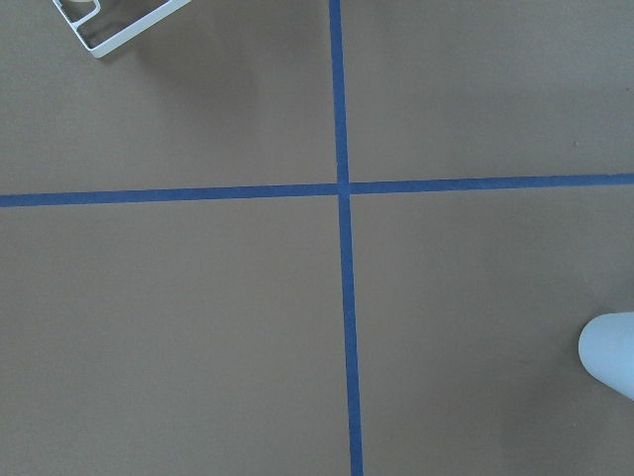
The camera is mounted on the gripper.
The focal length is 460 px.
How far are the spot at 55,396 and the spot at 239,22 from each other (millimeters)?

348 mm

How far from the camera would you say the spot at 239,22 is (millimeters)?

398 mm

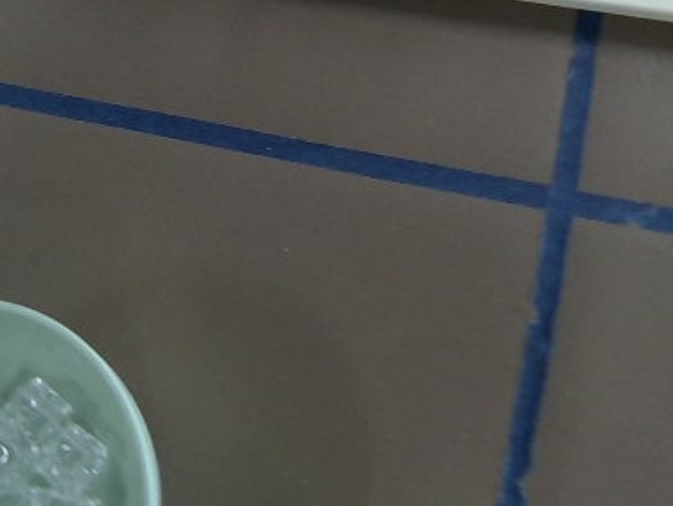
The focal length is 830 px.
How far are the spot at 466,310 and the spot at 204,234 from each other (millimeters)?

106 mm

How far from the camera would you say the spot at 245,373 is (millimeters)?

321 mm

